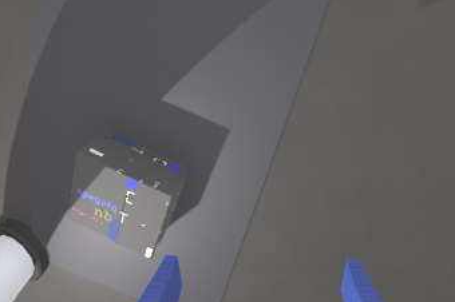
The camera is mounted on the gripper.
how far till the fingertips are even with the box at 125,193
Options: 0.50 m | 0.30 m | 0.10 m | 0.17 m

0.10 m

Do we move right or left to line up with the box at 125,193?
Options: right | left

left

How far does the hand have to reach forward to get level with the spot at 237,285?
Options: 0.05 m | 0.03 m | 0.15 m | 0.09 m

0.15 m

